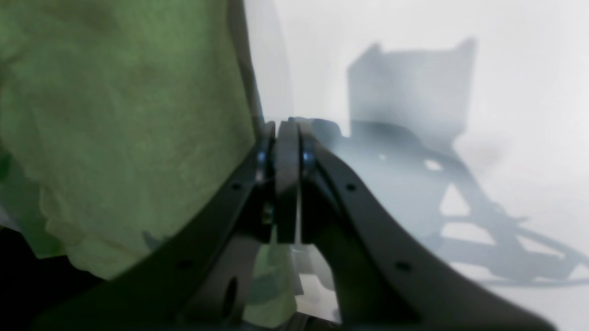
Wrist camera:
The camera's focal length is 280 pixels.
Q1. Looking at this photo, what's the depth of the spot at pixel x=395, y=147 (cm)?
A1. 12.9cm

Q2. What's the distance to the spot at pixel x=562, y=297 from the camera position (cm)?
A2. 13.3cm

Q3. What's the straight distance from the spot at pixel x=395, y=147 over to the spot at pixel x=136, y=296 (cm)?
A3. 11.4cm

